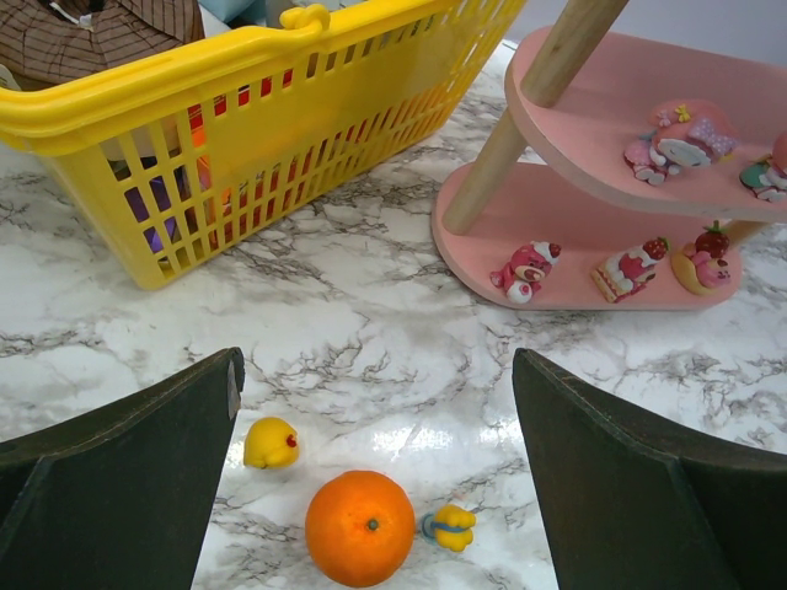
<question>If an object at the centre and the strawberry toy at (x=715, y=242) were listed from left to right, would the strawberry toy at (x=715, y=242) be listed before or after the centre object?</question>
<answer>after</answer>
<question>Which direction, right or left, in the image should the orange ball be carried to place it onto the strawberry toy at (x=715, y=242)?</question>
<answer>right</answer>
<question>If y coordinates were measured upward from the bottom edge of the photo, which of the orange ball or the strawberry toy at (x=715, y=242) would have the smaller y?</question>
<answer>the orange ball</answer>
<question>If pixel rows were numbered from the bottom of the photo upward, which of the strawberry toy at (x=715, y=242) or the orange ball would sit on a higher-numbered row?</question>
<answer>the strawberry toy</answer>
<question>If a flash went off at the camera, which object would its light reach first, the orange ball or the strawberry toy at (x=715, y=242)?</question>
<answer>the orange ball</answer>
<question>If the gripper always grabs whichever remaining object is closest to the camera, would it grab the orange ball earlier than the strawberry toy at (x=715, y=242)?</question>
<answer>yes</answer>
